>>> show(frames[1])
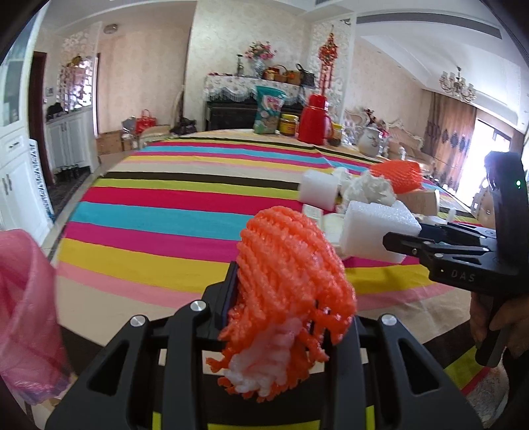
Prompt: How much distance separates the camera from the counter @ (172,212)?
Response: ~296 millimeters

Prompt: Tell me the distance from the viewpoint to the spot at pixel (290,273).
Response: ~72 millimeters

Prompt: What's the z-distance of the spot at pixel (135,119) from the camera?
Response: ~2969 millimeters

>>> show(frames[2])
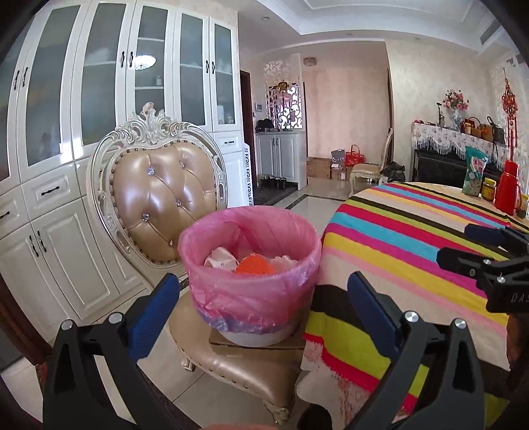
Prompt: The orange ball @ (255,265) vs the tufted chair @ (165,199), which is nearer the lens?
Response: The orange ball

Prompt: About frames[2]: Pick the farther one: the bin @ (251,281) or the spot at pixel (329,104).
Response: The spot at pixel (329,104)

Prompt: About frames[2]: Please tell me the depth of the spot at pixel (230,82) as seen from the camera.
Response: ~1632 millimeters

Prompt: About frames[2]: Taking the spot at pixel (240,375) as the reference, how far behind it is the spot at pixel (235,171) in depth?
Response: ~1579 millimeters

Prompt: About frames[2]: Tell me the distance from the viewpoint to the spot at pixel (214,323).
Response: ~278 millimeters

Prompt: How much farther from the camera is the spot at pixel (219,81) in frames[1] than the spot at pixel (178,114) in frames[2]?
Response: 721 millimeters

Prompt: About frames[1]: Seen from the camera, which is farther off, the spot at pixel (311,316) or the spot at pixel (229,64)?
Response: The spot at pixel (229,64)

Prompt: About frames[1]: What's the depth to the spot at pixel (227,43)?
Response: ~1967 millimeters

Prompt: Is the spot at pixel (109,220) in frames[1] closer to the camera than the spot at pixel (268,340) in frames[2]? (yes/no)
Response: Yes

